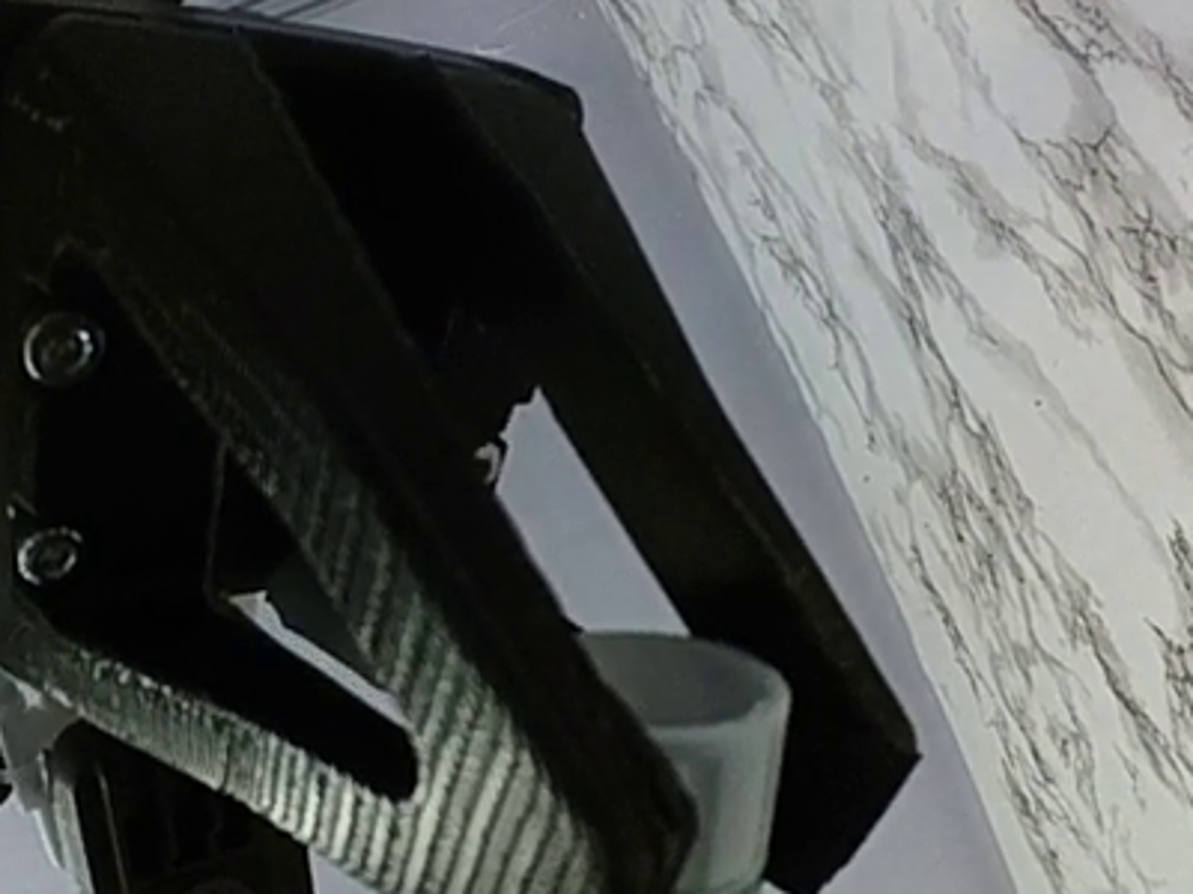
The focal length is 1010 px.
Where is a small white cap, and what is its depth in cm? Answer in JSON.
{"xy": [714, 707], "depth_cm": 6.4}
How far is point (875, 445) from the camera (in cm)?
57.4
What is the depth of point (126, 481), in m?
0.084
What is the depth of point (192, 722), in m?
0.073
